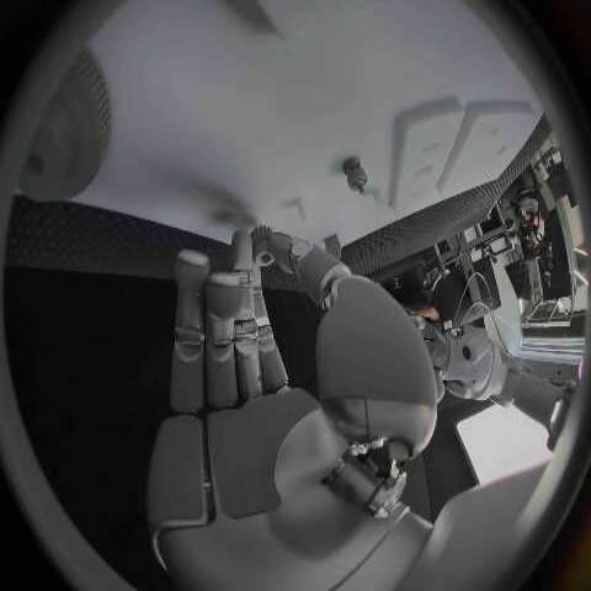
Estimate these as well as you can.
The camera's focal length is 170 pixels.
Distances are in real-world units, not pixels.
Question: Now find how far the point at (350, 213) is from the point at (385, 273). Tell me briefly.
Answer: Roughly 121.2 centimeters.

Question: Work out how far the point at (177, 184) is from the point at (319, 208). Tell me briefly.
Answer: About 11.6 centimeters, straight-line.

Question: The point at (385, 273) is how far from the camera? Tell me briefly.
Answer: Somewhere near 116.7 centimeters.

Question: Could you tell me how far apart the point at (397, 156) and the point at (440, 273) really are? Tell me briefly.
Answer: It's about 116.1 centimeters.

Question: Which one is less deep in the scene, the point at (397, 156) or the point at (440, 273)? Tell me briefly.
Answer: The point at (397, 156) is closest.

